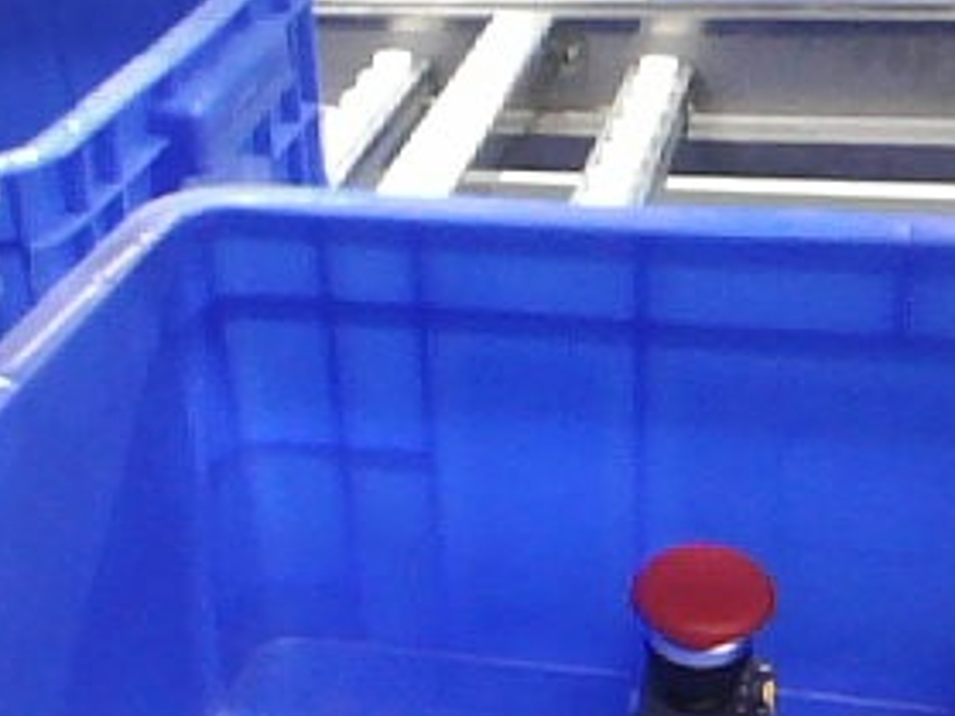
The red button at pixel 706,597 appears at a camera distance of 42.3 centimeters.
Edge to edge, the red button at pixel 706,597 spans 3.5 centimeters.
